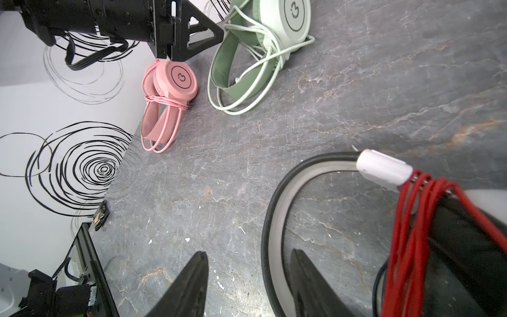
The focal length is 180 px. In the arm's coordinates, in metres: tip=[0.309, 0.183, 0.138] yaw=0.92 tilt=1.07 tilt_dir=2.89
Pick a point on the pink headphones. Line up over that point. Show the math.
Pink headphones: at (169, 80)
Where the gripper would land: (315, 255)
Error right in the picture ≈ -0.239 m
Error up in the picture ≈ 0.327 m
Picture right, in the arm's axes = (cos(yaw), sin(yaw)) = (cos(0.92), sin(0.92)) = (0.606, 0.796)
Picture up, in the arm's axes = (-sin(yaw), cos(yaw)) = (-0.796, 0.606)
Move = error right × picture right + error up × picture up = -0.239 × (0.606, 0.796) + 0.327 × (-0.796, 0.606) = (-0.405, 0.008) m
New position = tip + move = (0.309, 0.183) + (-0.405, 0.008) = (-0.096, 0.191) m
Length of the move = √((-0.405)² + 0.008²) = 0.405 m
Lined up already (within 0.02 m)? 0.405 ≥ 0.02, so no
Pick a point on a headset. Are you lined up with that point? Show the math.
Headset: at (273, 33)
Where the gripper would land: (315, 255)
Error right in the picture ≈ 0.011 m (measured parallel to the ground, though from here the point appears left of the landing spot)
Error up in the picture ≈ 0.260 m
Picture right, in the arm's axes = (cos(yaw), sin(yaw)) = (cos(0.92), sin(0.92)) = (0.606, 0.796)
Picture up, in the arm's axes = (-sin(yaw), cos(yaw)) = (-0.796, 0.606)
Move = error right × picture right + error up × picture up = 0.011 × (0.606, 0.796) + 0.260 × (-0.796, 0.606) = (-0.200, 0.166) m
New position = tip + move = (0.309, 0.183) + (-0.200, 0.166) = (0.109, 0.349) m
Length of the move = √((-0.200)² + 0.166²) = 0.260 m
Lined up (within 0.02 m)? 0.260 ≥ 0.02, so no
